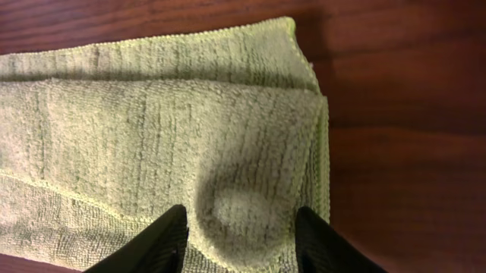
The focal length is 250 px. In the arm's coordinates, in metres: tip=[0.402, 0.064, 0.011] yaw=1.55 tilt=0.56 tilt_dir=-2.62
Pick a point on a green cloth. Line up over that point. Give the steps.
Green cloth: at (154, 122)
Spot straight below the gripper: (240, 225)
Offset right in the image ≈ -0.046 m
Offset up in the image ≈ 0.042 m
Image right, in the arm's axes = (cos(yaw), sin(yaw)) = (cos(1.55), sin(1.55)) = (0.021, 1.000)
Image up, in the arm's axes = (-sin(yaw), cos(yaw)) = (-1.000, 0.021)
Move = offset right · image right + offset up · image up = -0.046 · (0.021, 1.000) + 0.042 · (-1.000, 0.021) = (-0.043, -0.045) m
New position = tip + move = (0.402, 0.064) + (-0.043, -0.045) = (0.359, 0.019) m
Length of the move = √((-0.043)² + (-0.045)²) = 0.062 m
Lined up to begin with (within 0.02 m)? 0.062 ≥ 0.02, so no
